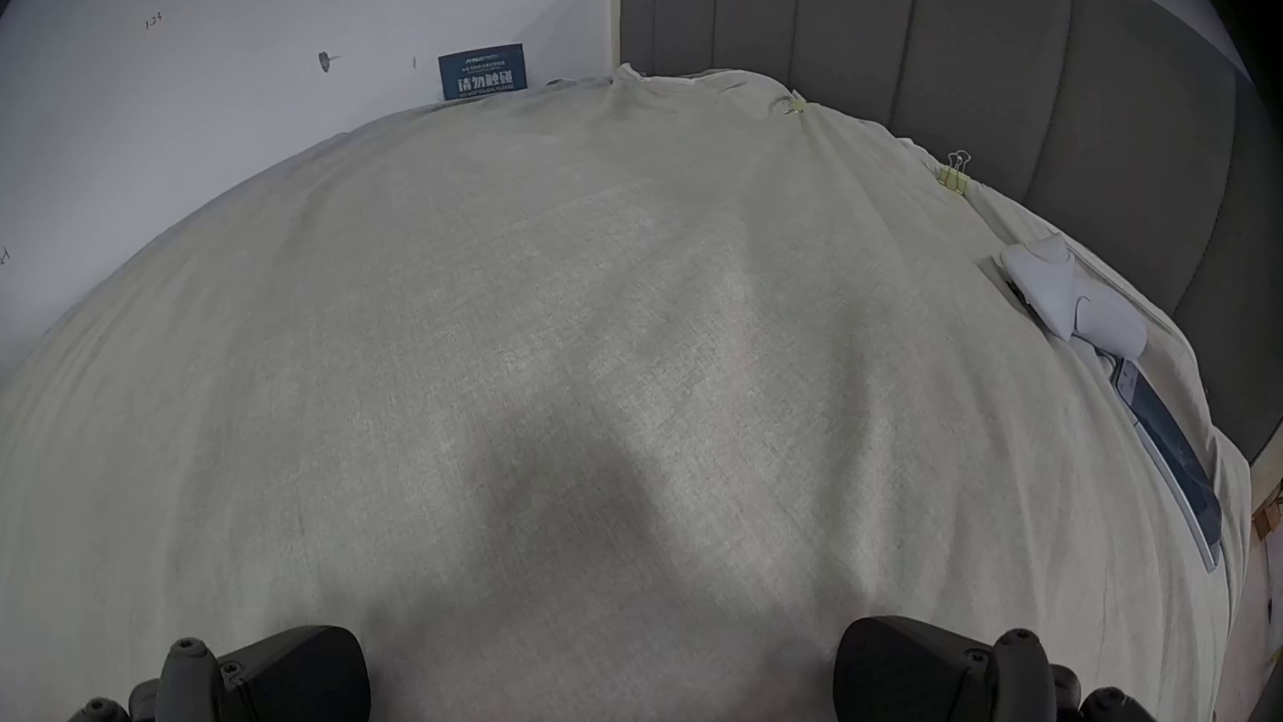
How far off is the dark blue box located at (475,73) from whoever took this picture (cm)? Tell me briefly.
I'd say 63.4 cm.

